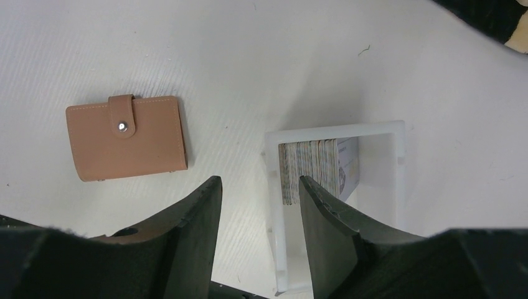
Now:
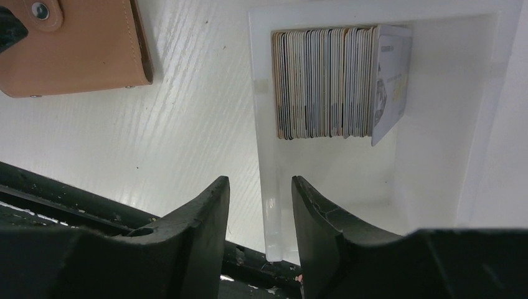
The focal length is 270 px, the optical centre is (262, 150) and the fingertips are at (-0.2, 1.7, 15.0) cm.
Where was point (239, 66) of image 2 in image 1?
[248, 154]
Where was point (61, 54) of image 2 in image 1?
[129, 152]
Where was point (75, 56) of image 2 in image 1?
[139, 153]
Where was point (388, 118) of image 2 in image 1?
[348, 187]
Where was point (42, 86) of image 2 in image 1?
[110, 173]
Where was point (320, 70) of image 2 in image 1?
[306, 163]
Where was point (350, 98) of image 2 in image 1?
[324, 178]
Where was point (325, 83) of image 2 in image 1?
[309, 170]
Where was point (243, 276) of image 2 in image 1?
out of view
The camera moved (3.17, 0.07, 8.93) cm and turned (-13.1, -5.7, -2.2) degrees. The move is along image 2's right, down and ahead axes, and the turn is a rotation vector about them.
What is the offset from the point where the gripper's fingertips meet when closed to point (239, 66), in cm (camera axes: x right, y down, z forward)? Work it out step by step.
In image 1: (248, 154)
Lens distortion: small
With the camera's turn undone = (248, 154) rotated by (13.1, 5.7, 2.2) degrees = (276, 91)
Disparity in x = 276 - 239 = 37 px
Pixels from centre = 276 - 262 = 14 px
Depth = (focal length * move right - pixels from centre * move ahead) / disparity = (270 * 3.17 - 14 * 8.93) / 37 = (855.9 - 125.02) / 37 = 730.88 / 37 = 19.8 cm
Right of the camera = (x - centre x) * depth / focal length = (239 - 262) * 19.8 / 270 = -1.7 cm
Down from the camera = (y - centre y) * depth / focal length = (66 - 150) * 19.8 / 270 = -6.2 cm
From the fingertips = (right, down, depth) - fingertips = (-1.7, -6.2, 19.8) - (-0.2, 1.7, 15.0) = (-1.5, -7.9, 4.8) cm
Would closing now pinch that exact spot? no
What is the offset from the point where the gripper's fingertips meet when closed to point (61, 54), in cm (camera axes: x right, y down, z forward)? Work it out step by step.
In image 1: (129, 152)
Lens distortion: small
With the camera's turn undone = (129, 152) rotated by (13.1, 5.7, 2.2) degrees = (159, 86)
Disparity in x = 159 - 61 = 98 px
Pixels from centre = 159 - 262 = -103 px
Depth = (focal length * move right - pixels from centre * move ahead) / disparity = (270 * 3.17 - (-103) * 8.93) / 98 = (855.9 - (-919.79)) / 98 = 1775.69 / 98 = 18.1 cm
Right of the camera: about -13.6 cm
Down from the camera: about -6.6 cm
From the fingertips = (right, down, depth) - fingertips = (-13.6, -6.6, 18.1) - (-0.2, 1.7, 15.0) = (-13.4, -8.3, 3.1) cm
Would closing now pinch that exact spot? no
